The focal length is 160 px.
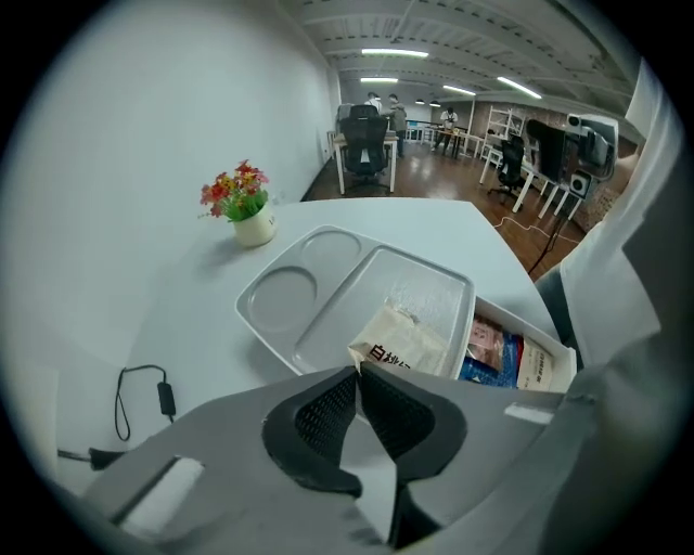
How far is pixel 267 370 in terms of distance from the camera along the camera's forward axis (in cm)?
20.7

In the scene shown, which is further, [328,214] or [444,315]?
[328,214]

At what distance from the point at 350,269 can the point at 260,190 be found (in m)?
0.328

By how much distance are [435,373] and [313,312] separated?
0.130m

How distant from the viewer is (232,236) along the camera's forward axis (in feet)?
1.422

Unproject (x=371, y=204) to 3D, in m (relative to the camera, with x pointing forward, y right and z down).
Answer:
(0.469, 0.063, -0.226)

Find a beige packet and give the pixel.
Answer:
[403, 338]

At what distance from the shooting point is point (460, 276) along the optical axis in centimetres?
18.8

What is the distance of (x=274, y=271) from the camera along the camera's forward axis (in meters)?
0.207

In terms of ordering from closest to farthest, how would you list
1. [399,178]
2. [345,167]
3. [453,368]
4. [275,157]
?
1. [453,368]
2. [275,157]
3. [345,167]
4. [399,178]

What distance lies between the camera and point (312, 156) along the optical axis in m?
2.231

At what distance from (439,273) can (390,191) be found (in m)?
2.206

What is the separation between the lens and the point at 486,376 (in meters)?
0.140

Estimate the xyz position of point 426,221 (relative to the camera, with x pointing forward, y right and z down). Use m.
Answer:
(0.398, 0.201, -0.151)

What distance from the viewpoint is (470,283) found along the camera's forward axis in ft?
0.590

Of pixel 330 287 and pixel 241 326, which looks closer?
pixel 330 287

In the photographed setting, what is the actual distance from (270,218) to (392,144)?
1.931 m

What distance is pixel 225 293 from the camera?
299mm
